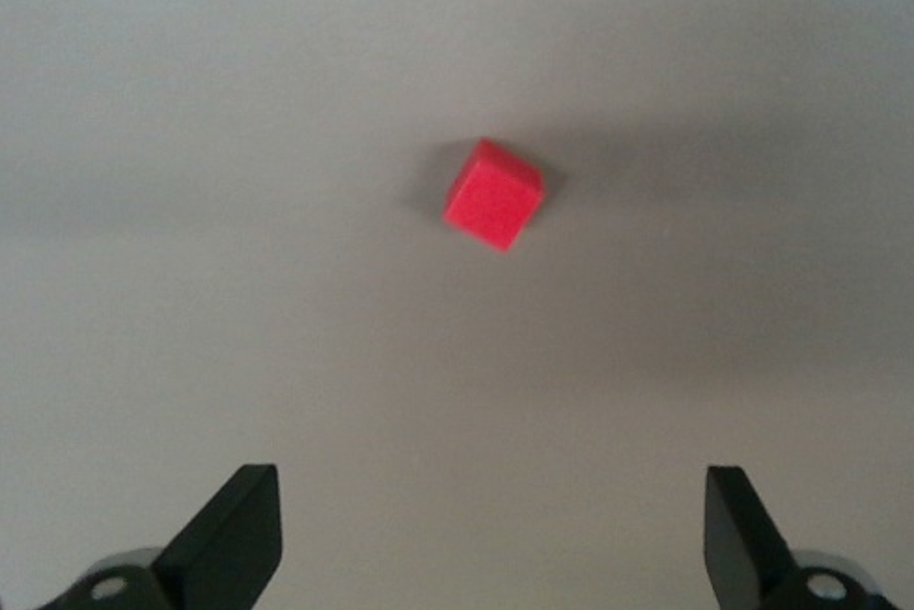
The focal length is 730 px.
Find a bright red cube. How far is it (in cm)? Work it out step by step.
Location: (493, 198)
Endpoints: (472, 234), (517, 157)
Size in pixels = √((517 − 472)² + (234 − 157)²) = 89 px
True size ≈ 4.4 cm
Depth = focal length × true size ÷ size in pixels = 730 × 4.4 ÷ 89 = 36.1 cm
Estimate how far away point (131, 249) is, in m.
0.38
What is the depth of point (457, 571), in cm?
47.9
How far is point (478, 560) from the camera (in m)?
0.47
